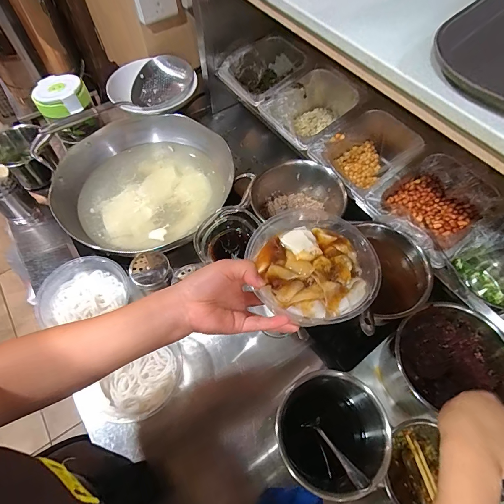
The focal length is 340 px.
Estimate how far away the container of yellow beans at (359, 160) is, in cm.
65.4
